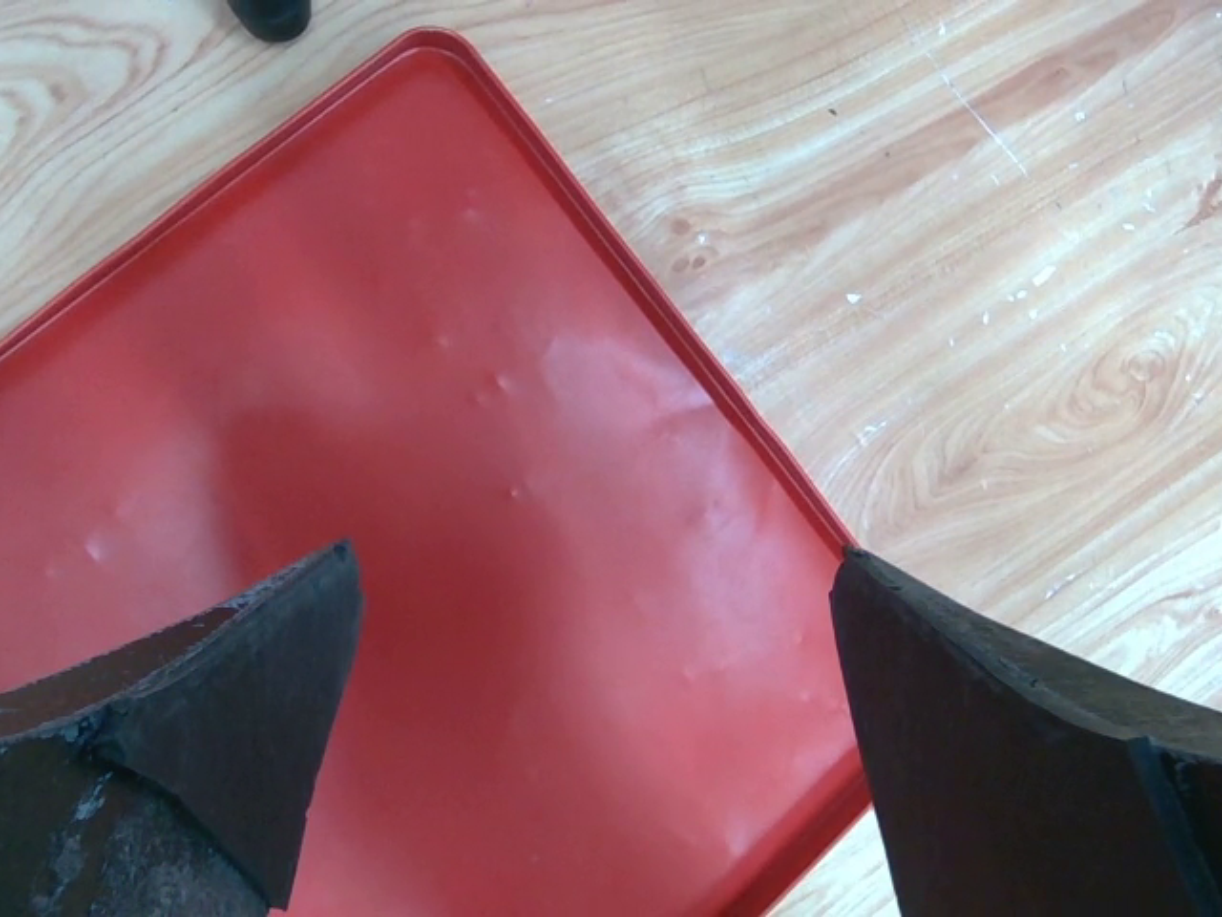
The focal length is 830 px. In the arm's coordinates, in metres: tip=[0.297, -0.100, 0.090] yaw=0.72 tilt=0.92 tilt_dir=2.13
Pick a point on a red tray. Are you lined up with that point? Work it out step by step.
Red tray: at (377, 358)
Spot straight below the gripper: (533, 530)
Gap right in the image: about -0.043 m
Gap up in the image: about 0.045 m
Image right, in the arm's axes = (cos(yaw), sin(yaw)) = (cos(0.72), sin(0.72)) = (0.752, 0.659)
Image up, in the arm's axes = (-sin(yaw), cos(yaw)) = (-0.659, 0.752)
Move = gap right * image right + gap up * image up = -0.043 * (0.752, 0.659) + 0.045 * (-0.659, 0.752) = (-0.062, 0.006) m
New position = tip + move = (0.297, -0.100) + (-0.062, 0.006) = (0.235, -0.094) m
Length of the move = sqrt((-0.062)^2 + 0.006^2) = 0.062 m
Lined up (within 0.02 m)? 0.062 >= 0.02, so no
